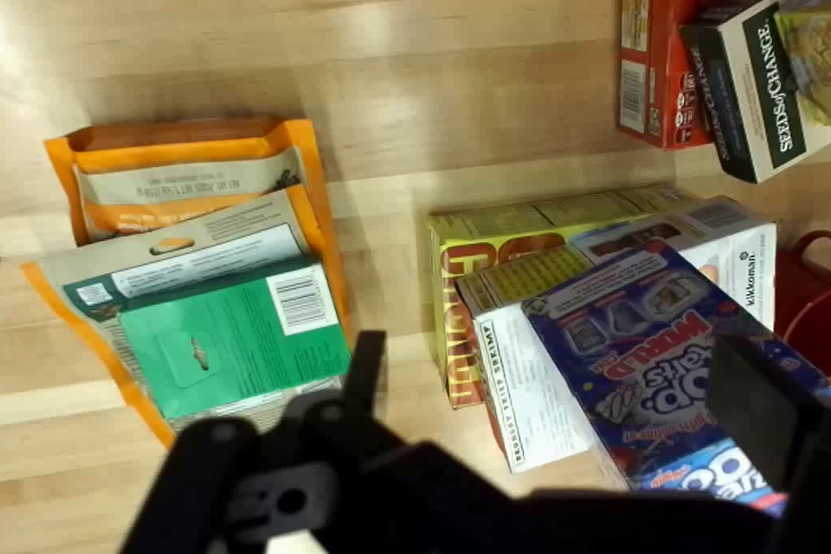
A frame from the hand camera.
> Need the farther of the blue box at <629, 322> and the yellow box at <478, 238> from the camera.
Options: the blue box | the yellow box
the yellow box
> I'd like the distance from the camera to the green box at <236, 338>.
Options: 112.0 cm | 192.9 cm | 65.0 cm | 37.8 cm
37.8 cm
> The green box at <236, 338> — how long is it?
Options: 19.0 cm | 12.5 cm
12.5 cm
